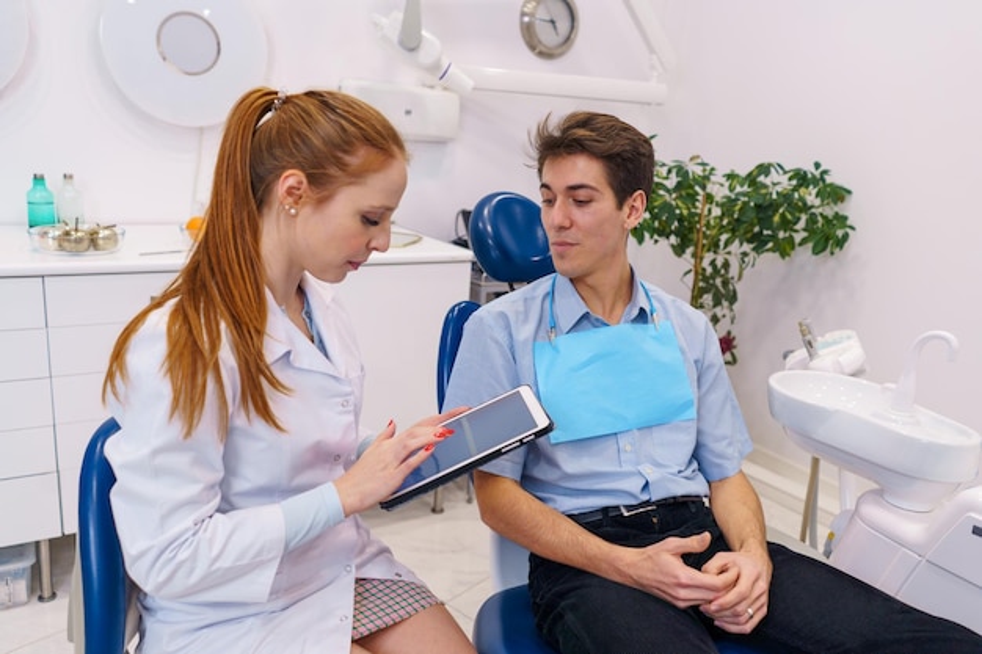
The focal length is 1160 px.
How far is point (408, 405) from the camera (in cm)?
253.2
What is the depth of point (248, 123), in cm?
142.4
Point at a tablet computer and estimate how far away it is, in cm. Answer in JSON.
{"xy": [477, 441], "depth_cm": 143.9}
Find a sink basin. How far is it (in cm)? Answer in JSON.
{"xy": [876, 435], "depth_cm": 168.8}
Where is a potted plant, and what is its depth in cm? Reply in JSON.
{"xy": [739, 226], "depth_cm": 266.6}
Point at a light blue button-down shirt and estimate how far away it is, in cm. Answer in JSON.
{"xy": [611, 452], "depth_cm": 168.7}
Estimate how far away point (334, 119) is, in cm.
142.3
